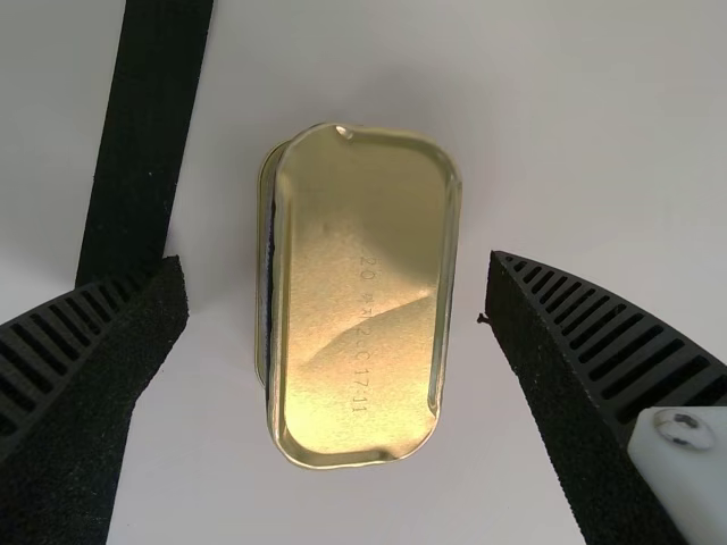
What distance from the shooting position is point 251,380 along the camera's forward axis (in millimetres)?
160

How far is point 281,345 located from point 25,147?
0.337 feet

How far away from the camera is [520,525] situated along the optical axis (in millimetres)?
202

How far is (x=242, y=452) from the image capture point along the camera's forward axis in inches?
6.43

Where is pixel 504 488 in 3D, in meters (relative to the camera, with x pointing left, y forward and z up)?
(-0.062, 0.196, -0.096)

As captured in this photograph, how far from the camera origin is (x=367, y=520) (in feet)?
0.59

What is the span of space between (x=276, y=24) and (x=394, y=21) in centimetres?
4.0

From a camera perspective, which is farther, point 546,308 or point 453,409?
point 453,409

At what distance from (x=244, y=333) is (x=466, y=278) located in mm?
86

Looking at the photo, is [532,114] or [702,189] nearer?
[532,114]

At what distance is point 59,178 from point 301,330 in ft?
0.31

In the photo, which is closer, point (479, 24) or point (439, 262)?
point (439, 262)

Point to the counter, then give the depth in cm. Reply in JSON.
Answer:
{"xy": [591, 115], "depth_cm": 17.7}

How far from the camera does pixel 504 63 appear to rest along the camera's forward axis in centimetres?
16.4

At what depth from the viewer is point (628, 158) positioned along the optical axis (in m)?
0.18

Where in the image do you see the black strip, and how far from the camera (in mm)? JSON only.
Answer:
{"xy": [149, 125], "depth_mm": 139}

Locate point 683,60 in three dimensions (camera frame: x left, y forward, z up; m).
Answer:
(-0.132, 0.183, 0.088)

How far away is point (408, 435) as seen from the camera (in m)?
0.13

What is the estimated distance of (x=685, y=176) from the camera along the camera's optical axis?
0.634 feet
